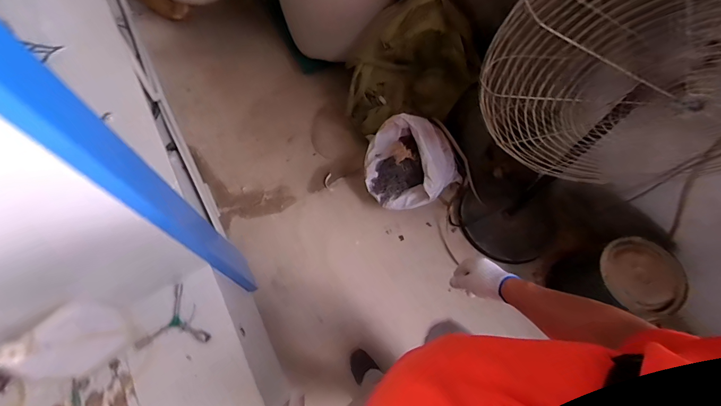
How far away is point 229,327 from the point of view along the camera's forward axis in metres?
0.94

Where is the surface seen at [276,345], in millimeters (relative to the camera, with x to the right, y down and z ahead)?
(-335, 568, 1412)

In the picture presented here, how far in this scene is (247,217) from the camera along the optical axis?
5.558ft

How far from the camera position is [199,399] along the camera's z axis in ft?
2.84

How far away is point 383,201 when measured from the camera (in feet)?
5.36

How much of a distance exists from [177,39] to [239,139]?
83.1cm

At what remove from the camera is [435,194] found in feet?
5.01

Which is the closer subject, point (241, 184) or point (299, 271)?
point (299, 271)

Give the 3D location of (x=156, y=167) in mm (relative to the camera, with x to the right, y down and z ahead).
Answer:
(-690, -119, 1198)

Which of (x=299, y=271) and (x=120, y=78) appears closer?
(x=120, y=78)

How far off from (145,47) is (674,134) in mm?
2406

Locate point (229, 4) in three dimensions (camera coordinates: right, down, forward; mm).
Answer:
(-805, -1220, 2180)

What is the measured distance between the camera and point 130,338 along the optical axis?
913mm

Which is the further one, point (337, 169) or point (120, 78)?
point (337, 169)

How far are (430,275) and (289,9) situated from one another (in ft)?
5.03

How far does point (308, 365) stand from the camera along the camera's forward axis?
1.42 metres

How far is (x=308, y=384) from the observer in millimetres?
1374

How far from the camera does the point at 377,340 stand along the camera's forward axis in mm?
1498

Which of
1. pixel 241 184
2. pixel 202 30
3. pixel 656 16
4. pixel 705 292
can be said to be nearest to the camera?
pixel 656 16

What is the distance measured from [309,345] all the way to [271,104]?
1.34m

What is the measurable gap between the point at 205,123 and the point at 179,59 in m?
0.47

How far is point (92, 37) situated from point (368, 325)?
150.7 centimetres

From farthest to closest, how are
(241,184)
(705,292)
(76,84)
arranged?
(241,184), (705,292), (76,84)
